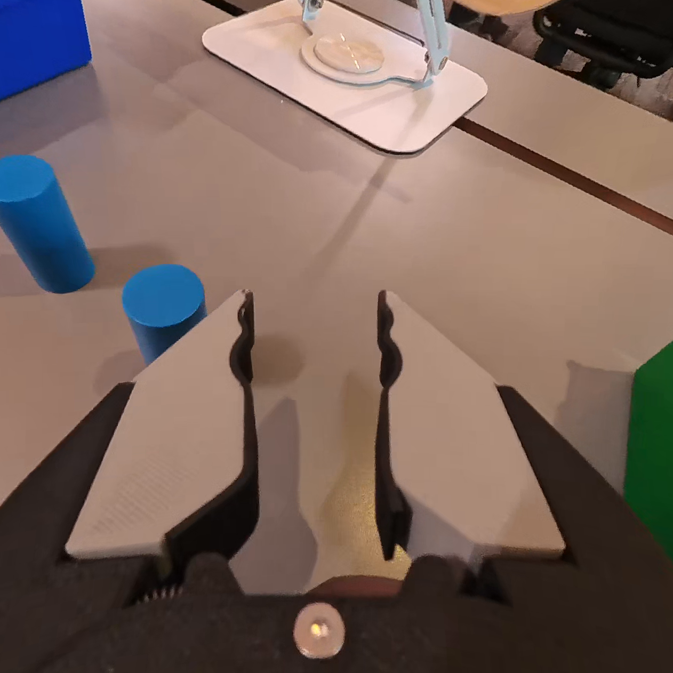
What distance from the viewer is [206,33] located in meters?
0.37

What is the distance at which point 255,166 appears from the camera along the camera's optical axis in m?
0.30

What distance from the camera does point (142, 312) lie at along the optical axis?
0.498 feet

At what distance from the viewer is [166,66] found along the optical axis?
345mm

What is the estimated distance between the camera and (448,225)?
0.30 m

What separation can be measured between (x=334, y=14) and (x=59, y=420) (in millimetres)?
450

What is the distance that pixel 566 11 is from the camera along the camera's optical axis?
58.51 inches

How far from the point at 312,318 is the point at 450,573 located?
0.605 ft

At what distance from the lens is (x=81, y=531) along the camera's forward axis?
0.204ft

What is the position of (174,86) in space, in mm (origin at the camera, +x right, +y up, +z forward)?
(-128, 196, 332)

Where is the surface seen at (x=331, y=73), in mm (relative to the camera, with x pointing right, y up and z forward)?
(-5, 222, 362)

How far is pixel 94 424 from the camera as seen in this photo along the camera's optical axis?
80mm

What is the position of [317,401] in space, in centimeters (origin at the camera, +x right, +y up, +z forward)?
(-1.0, -3.2, 21.0)

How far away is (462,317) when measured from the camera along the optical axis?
25.5 centimetres

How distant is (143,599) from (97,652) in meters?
0.01

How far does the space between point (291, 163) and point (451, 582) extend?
0.29 metres
